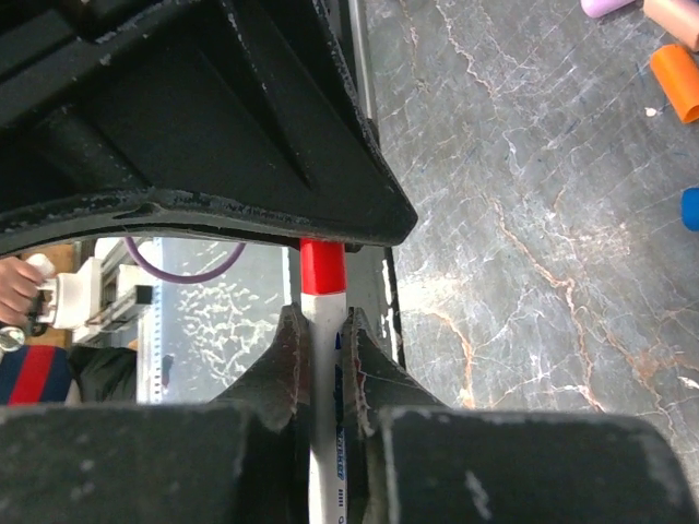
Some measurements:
Work out how far point column 409, row 216 is from the camera's viewpoint.
a. 43 cm b. 24 cm c. 14 cm d. 77 cm
Answer:
c
Compare the depth of point column 510, row 24 and point column 42, row 198; which is closer to the camera?
a. point column 510, row 24 b. point column 42, row 198
Answer:
b
Let me know the depth of point column 478, row 98.
a. 14 cm b. 27 cm c. 10 cm d. 19 cm
Answer:
b
From this vantage point, how far off is point column 64, row 224?
a. 4 cm b. 8 cm
Answer:
b
Please identify which of point column 675, row 322 and point column 433, row 159 is nearest the camera.
a. point column 433, row 159 b. point column 675, row 322
Answer:
b
What's the as-the-crow-flies distance from point column 433, row 159 to point column 478, row 98?
a. 9 cm b. 4 cm
Answer:
b
How far is point column 42, row 198 away from point column 675, row 322?
a. 21 cm b. 9 cm c. 14 cm d. 6 cm
Answer:
a
